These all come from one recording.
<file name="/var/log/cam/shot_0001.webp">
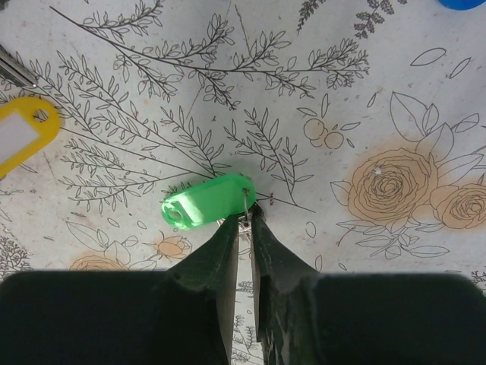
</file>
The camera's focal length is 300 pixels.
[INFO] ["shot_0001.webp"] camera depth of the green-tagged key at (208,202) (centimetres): 14.4
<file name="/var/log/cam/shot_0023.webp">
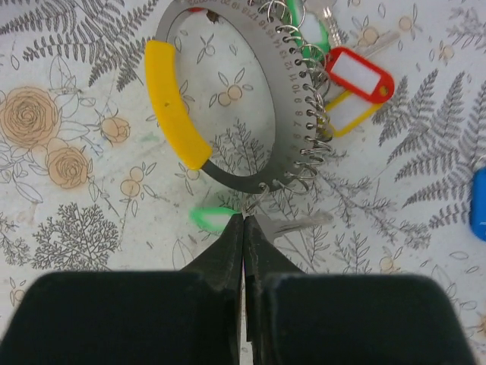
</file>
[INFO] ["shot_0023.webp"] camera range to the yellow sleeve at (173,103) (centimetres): 16.9
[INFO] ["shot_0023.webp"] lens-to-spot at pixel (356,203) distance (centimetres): 19.4
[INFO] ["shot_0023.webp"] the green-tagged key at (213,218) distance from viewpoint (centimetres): 18.5
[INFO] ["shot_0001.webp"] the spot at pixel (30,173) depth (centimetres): 14.6
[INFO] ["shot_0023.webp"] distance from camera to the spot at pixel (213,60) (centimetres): 19.0
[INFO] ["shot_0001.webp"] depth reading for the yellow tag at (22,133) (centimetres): 12.3
